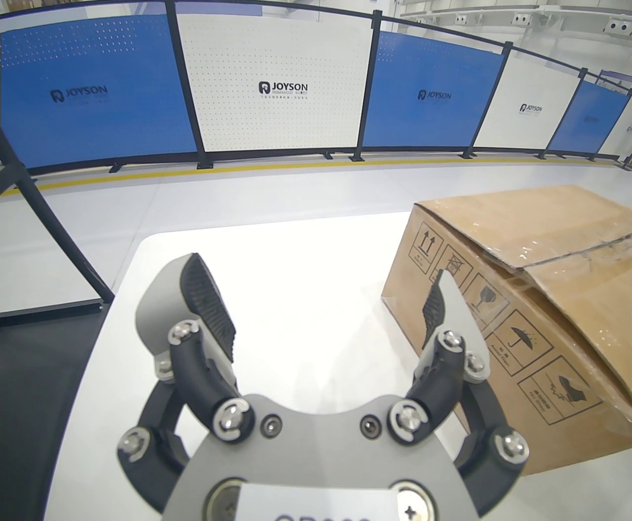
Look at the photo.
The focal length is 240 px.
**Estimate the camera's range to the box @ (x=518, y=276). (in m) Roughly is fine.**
0.17m

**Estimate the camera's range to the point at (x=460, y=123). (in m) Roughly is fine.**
2.47m

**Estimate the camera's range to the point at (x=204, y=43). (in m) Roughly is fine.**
1.54m

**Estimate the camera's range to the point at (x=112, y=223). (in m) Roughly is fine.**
1.41m

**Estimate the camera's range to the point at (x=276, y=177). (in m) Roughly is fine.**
2.00m

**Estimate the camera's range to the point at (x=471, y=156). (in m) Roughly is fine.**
2.79m

